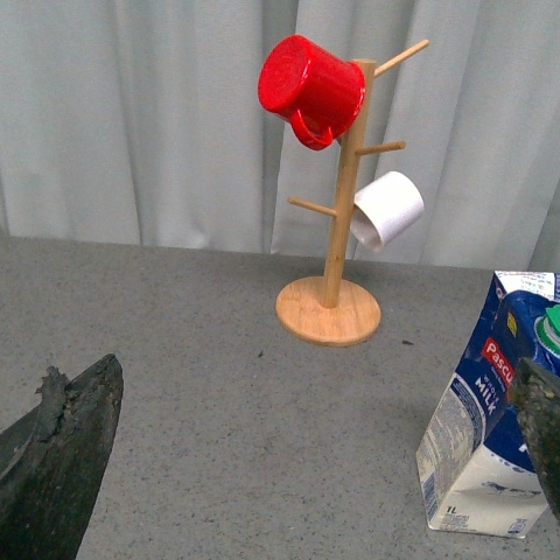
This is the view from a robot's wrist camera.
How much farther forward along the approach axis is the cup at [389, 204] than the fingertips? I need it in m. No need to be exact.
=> 0.40 m
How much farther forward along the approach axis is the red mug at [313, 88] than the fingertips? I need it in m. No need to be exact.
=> 0.33 m
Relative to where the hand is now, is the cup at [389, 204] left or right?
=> right
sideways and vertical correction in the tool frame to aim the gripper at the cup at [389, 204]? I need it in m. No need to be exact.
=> right by 0.12 m, down by 0.10 m
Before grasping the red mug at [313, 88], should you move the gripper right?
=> yes
